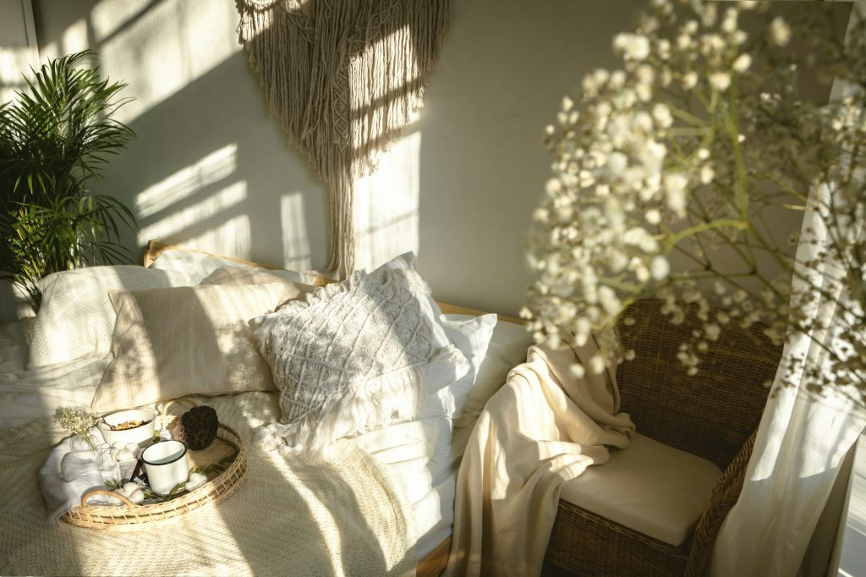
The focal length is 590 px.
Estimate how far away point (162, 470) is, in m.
1.42
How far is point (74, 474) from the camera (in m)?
1.45
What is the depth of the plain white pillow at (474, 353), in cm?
194.2
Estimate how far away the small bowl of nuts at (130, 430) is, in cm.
160.2
